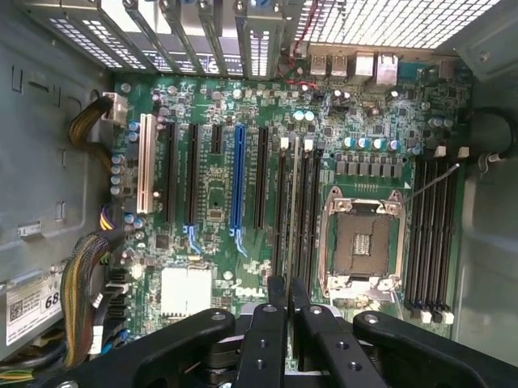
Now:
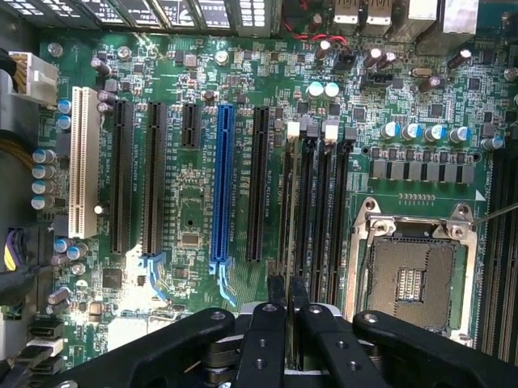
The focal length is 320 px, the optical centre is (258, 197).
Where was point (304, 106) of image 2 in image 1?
[291, 126]
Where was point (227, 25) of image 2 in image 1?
[240, 72]
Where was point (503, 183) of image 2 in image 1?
[422, 177]
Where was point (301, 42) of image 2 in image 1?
[289, 84]
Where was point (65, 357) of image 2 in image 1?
[129, 296]
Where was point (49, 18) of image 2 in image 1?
[126, 69]
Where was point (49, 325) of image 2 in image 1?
[121, 272]
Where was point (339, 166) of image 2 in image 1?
[314, 166]
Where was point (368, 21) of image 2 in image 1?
[332, 73]
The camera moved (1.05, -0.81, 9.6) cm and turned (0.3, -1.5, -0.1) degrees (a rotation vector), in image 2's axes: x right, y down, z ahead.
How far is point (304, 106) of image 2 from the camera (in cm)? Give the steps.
Same point in image 1: (291, 126)
Lens distortion: small
Without the rotation = (291, 126) rotated by (-0.3, 1.5, 0.1) degrees = (300, 128)
Shift in y = 128 - 106 = 22 px
Pixels from centre = 128 - 197 = -69 px
Depth = (focal length * move down - pixels from centre * move ahead) / shift = (320 * (-0.81) - (-69) * 9.6) / 22 = (-259.2 - (-662.4)) / 22 = 403.2 / 22 = 18.3 cm
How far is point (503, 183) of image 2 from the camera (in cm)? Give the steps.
Same point in image 1: (422, 177)
Lens distortion: small
Without the rotation = (422, 177) rotated by (-0.3, 1.5, 0.1) degrees = (433, 179)
Shift in x = 433 - 503 = -70 px
Pixels from centre = 433 - 258 = 175 px
Depth = (focal length * move right - pixels from centre * move ahead) / shift = (320 * 1.05 - 175 * 9.6) / (-70) = (336 - 1680) / (-70) = -1344 / (-70) = 19.2 cm
